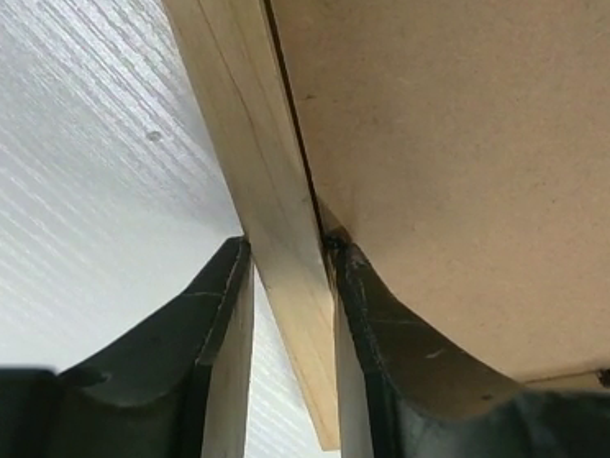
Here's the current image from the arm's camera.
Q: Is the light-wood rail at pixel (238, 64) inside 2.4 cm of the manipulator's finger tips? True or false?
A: False
